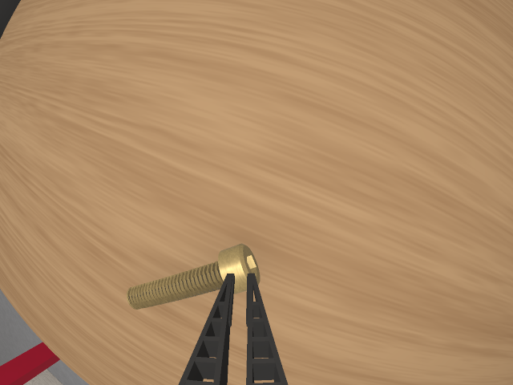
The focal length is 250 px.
The axial distance from the jaws to the surface at (183, 106) is 9 centimetres.
To bring the tool in line with the surface at (159, 3), nudge it left.
The horizontal and vertical correction to target the bolt at (197, 279) is 3 centimetres to the left and 2 centimetres down.
Along where the gripper points, the separation between its tips and the surface at (185, 119) is 8 centimetres.
The forward offset of the surface at (159, 3) from the gripper's fingertips along the gripper's pointing direction is 14 centimetres.
The surface at (183, 106) is positioned to the gripper's left.
